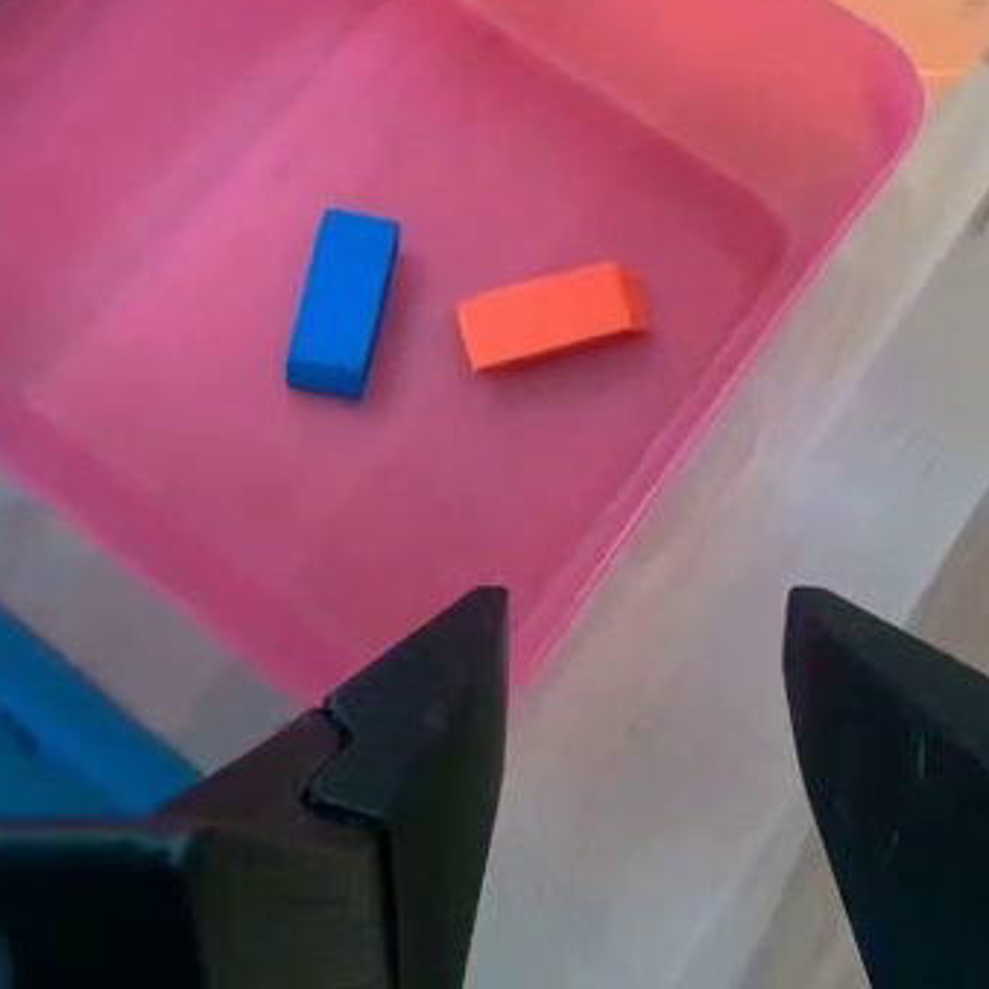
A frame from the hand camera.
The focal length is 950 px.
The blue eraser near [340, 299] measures 2 centimetres across.
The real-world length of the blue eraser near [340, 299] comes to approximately 5 centimetres.
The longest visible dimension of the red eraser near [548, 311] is 5 centimetres.
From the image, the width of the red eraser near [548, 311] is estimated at 2 centimetres.
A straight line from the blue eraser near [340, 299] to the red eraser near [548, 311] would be 5 centimetres long.
